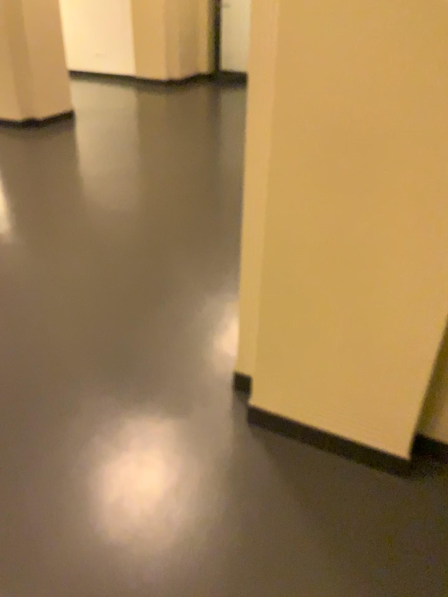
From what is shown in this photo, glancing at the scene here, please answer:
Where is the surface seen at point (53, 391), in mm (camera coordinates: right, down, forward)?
(-662, 390, 1986)

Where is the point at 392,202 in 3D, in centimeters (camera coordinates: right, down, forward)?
(41, -22, 124)

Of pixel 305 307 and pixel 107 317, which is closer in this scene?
pixel 305 307

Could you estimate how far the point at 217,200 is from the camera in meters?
3.77

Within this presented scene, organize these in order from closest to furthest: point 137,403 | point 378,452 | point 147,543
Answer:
point 147,543 < point 378,452 < point 137,403

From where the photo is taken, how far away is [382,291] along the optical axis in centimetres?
136

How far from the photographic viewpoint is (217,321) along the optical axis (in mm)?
2424

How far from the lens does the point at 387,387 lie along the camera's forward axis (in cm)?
149

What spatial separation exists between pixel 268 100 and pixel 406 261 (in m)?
0.58

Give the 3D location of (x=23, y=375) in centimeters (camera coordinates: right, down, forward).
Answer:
(-81, 34, 206)

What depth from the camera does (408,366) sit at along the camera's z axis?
4.68 feet

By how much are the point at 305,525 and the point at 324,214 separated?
0.92 metres

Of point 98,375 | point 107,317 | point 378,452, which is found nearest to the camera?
point 378,452

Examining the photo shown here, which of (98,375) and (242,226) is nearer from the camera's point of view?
(242,226)

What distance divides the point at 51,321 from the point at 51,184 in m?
2.00

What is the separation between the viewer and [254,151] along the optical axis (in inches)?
59.1

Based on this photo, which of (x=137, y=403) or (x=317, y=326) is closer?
(x=317, y=326)

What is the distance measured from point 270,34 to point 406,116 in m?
0.43

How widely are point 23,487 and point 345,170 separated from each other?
1.36 metres

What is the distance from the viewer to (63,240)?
3150 millimetres

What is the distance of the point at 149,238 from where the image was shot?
10.5 feet

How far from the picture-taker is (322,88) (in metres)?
1.19

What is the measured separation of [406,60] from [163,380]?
56.8 inches
